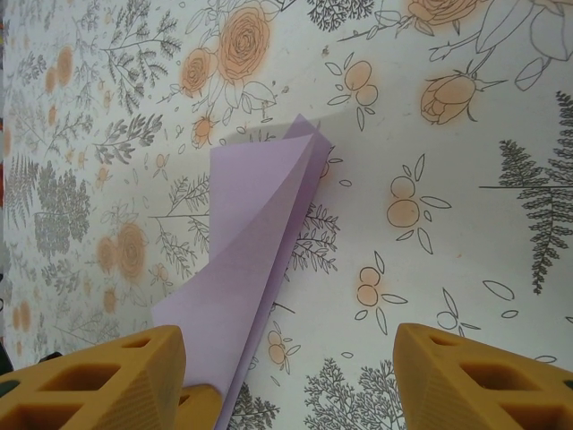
The depth of pixel (241, 374) is 18.6cm.
The z-distance from the camera to pixel (149, 399) is 7.4cm.
Depth-wise, of pixel (243, 413) and pixel (363, 53), the nearer is pixel (363, 53).
Relative to the camera, pixel (62, 295) sits at a depth of 36.0cm.
Pixel (445, 87) has a depth from the camera of 12.7cm.
The z-distance from the camera to pixel (518, 75) is 11.3cm.
The real-world distance between pixel (241, 374) and pixel (62, 295) is approximately 27.1cm.
